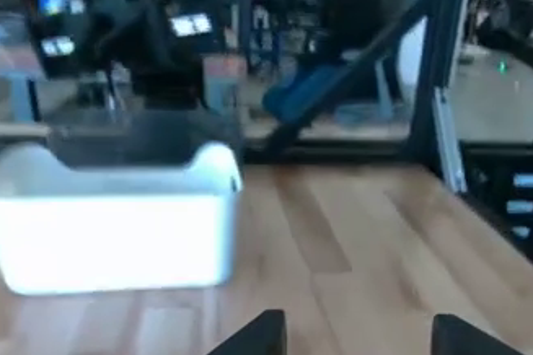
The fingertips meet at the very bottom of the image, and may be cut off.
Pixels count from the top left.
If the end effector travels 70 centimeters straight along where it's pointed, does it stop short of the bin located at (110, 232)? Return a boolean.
False

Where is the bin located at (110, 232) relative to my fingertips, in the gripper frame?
Left by 17.1 centimeters, down by 6.8 centimeters and forward by 28.1 centimeters.

